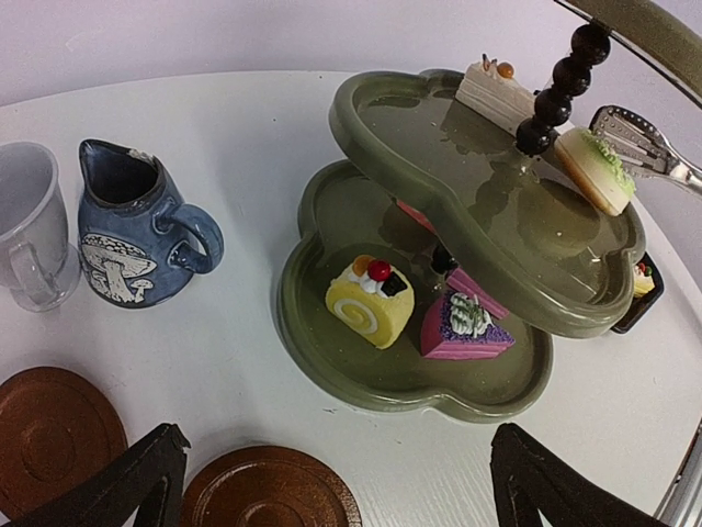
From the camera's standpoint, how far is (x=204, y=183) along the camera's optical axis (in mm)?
324

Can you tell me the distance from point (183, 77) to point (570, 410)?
0.573m

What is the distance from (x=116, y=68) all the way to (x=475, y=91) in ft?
1.395

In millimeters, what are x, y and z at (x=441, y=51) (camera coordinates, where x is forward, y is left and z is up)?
(580, -177, 363)

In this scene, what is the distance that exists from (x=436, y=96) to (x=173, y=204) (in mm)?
206

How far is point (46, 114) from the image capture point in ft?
1.051

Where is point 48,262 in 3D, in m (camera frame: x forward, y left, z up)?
(0.186, 0.183, -0.004)

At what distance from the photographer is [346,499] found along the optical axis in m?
0.199

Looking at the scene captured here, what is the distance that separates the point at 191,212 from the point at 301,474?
0.169 m

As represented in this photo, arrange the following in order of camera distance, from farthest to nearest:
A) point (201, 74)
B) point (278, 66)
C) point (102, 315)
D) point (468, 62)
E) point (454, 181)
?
point (468, 62) > point (278, 66) > point (201, 74) > point (102, 315) > point (454, 181)

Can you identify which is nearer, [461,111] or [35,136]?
[461,111]

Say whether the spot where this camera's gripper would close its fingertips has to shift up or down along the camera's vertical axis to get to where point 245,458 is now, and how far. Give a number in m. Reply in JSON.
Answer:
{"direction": "down", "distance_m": 0.067}

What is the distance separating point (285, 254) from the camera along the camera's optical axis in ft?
0.994

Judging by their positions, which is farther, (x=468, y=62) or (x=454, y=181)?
(x=468, y=62)

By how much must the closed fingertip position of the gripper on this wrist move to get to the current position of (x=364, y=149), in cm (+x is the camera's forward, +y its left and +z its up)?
(8.6, -1.2, 10.5)

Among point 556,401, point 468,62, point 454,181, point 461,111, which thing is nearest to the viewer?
point 454,181

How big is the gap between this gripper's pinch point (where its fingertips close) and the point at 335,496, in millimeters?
141

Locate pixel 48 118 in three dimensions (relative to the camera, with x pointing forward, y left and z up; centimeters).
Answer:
(31.8, 33.4, 15.8)

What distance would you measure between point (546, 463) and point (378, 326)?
0.187 metres

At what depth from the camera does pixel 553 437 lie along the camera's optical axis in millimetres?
265

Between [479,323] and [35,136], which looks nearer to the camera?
[479,323]

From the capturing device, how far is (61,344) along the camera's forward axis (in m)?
0.206

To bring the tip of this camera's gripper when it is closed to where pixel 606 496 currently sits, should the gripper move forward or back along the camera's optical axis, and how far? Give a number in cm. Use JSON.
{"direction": "back", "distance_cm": 4.1}

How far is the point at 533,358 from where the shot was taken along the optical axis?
300 mm

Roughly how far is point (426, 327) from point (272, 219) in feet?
0.516

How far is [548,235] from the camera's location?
19.0 cm

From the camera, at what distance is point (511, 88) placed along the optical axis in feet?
0.794
